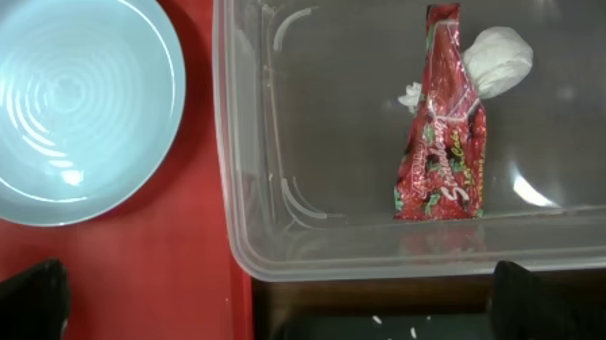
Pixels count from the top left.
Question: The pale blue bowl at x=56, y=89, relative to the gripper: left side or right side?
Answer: Left, as far as I can tell.

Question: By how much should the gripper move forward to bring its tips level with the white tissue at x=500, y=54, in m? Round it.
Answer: 0.19 m in the pointing direction.

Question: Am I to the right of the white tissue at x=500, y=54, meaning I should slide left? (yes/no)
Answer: No.

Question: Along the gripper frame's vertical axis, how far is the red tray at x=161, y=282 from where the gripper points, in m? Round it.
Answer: Move the gripper 0.15 m down.

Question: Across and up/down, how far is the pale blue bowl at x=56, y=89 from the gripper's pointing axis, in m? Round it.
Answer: You'd move 0.16 m left and 0.04 m down.

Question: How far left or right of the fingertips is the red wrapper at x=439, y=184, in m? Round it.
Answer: It comes to 0.10 m right.

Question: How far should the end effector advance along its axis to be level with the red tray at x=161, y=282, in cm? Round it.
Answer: Roughly 15 cm ahead of the tips.

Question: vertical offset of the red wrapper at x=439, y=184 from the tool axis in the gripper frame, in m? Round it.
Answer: Move 0.08 m down.

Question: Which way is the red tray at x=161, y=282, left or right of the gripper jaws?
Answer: Left, judging by the image.

